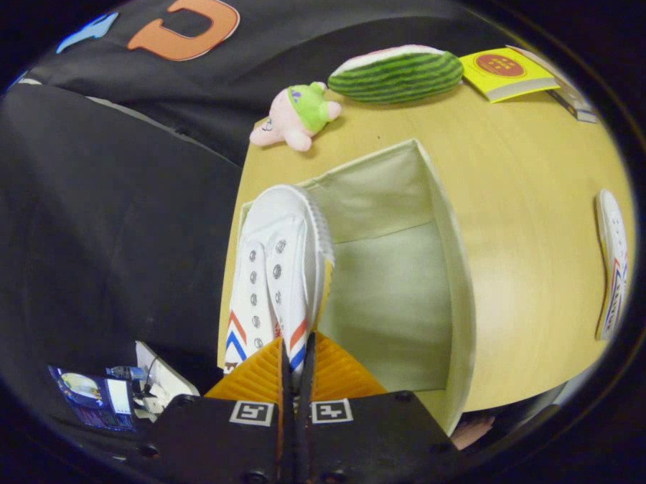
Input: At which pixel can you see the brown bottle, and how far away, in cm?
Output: No brown bottle in view, so I can't say.
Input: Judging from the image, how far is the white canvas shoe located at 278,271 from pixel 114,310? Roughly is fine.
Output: 94 cm
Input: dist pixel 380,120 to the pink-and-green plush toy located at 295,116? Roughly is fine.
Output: 18 cm
